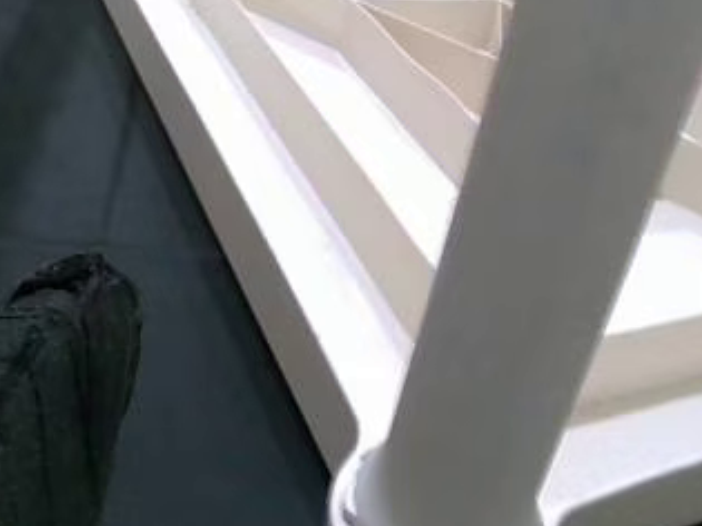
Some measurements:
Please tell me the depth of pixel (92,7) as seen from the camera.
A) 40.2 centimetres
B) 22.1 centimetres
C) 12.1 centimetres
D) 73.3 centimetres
A)
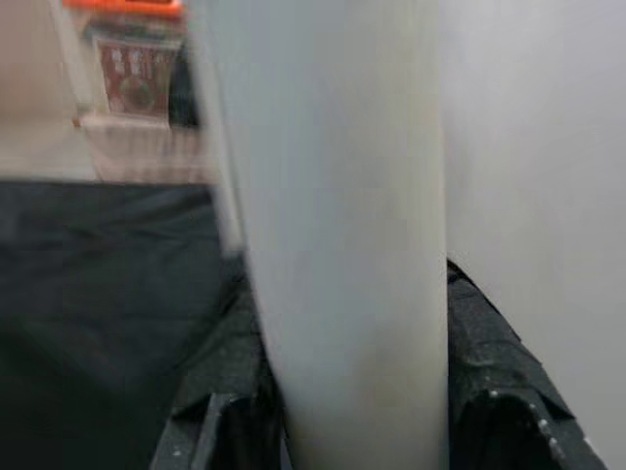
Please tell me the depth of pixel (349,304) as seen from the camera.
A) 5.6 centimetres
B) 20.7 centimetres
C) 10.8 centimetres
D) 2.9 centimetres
A)
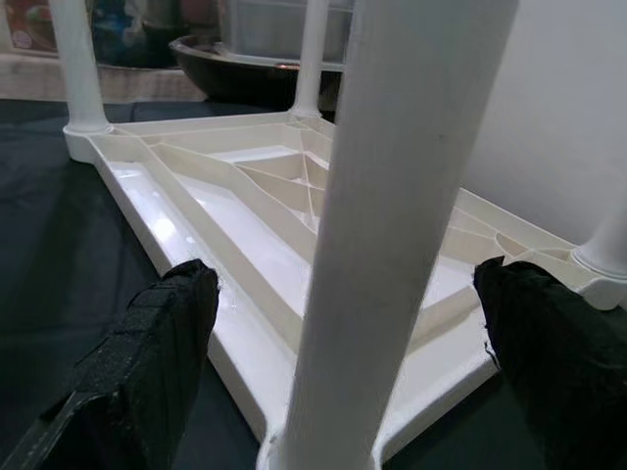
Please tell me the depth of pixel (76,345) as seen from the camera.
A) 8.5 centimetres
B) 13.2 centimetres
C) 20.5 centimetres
C)
